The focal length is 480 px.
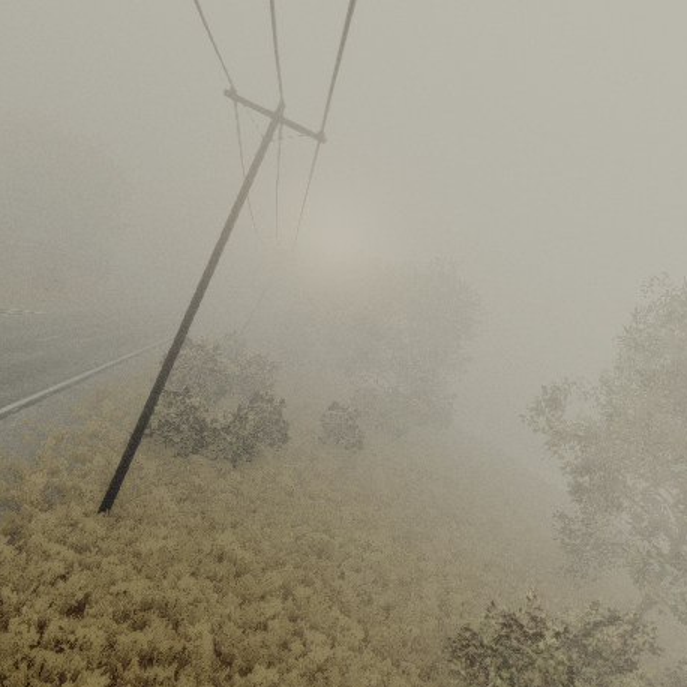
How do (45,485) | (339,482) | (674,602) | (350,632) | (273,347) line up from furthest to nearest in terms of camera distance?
(273,347), (339,482), (674,602), (45,485), (350,632)

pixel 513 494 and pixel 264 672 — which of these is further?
pixel 513 494

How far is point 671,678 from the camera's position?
1504cm

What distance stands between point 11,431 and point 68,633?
31.1 ft

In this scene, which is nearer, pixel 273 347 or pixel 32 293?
pixel 32 293

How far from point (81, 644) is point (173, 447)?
932 centimetres

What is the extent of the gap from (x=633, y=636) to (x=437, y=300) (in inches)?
1120

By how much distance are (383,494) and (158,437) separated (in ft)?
34.1

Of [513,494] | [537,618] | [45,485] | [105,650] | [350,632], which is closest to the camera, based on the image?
[105,650]

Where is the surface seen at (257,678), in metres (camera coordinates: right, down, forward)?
(-1.61, 6.34, 9.43)

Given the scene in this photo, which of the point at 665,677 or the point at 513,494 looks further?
the point at 513,494

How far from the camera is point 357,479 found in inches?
981

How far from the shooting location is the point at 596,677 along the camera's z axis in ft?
38.1

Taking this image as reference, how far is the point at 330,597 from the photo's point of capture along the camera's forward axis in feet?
45.0

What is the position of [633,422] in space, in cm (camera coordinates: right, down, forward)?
(1041, 281, 1697)

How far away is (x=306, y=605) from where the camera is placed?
41.2ft

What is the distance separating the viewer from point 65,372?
23.5 metres

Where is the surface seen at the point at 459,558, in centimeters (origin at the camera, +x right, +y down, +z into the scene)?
(472, 866, 1957)

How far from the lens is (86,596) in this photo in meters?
10.6
